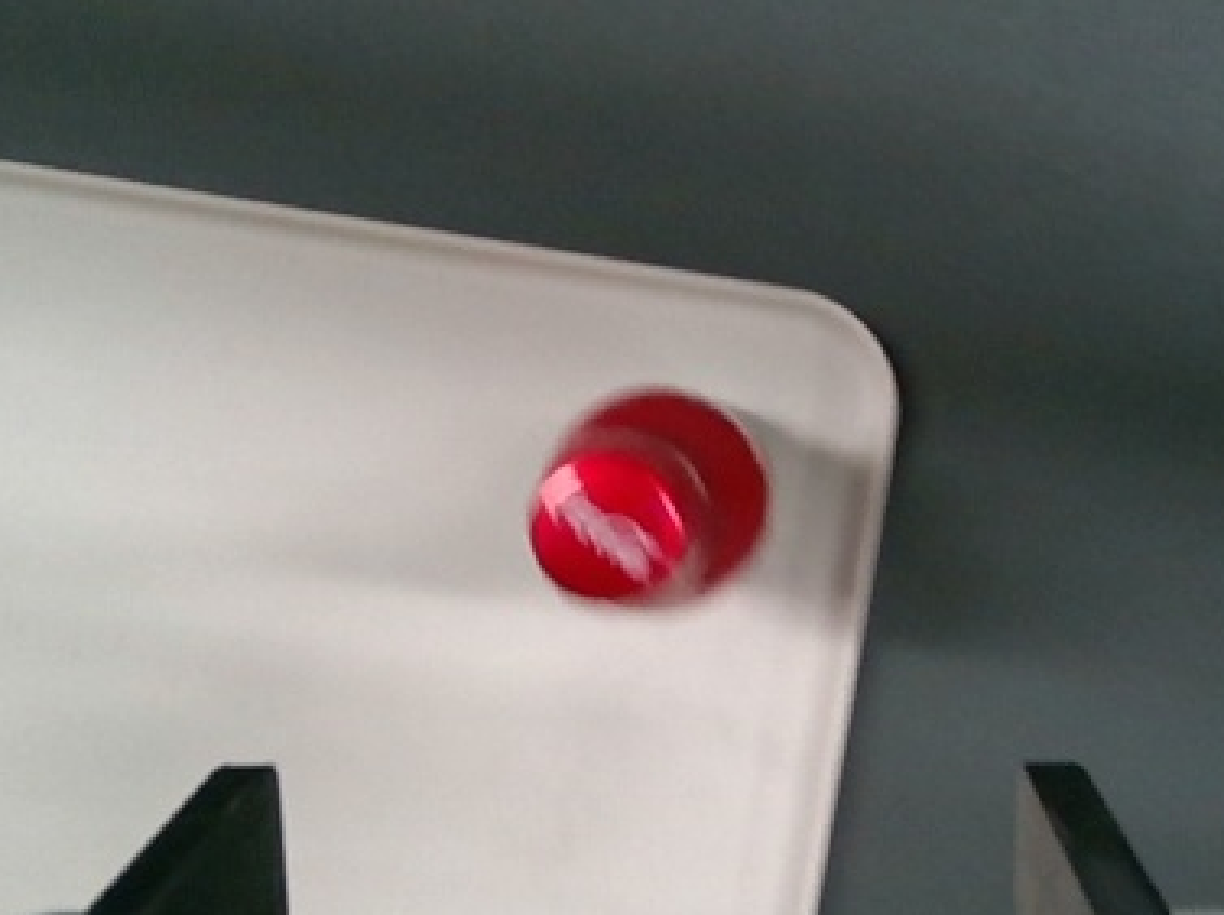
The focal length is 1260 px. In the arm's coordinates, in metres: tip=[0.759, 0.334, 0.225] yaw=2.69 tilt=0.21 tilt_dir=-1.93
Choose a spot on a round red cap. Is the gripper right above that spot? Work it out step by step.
Round red cap: at (647, 501)
Spot straight below the gripper: (707, 588)
Gap right in the picture ≈ -0.009 m
Gap up in the picture ≈ 0.031 m
Picture right, in the arm's axes = (cos(yaw), sin(yaw)) = (cos(2.69), sin(2.69)) = (-0.900, 0.436)
Picture up, in the arm's axes = (-sin(yaw), cos(yaw)) = (-0.436, -0.900)
Move = gap right × picture right + gap up × picture up = -0.009 × (-0.900, 0.436) + 0.031 × (-0.436, -0.900) = (-0.005, -0.032) m
New position = tip + move = (0.759, 0.334) + (-0.005, -0.032) = (0.754, 0.302) m
Distance to move = √((-0.005)² + (-0.032)²) = 0.032 m
Lined up (within 0.02 m)? 0.032 ≥ 0.02, so no
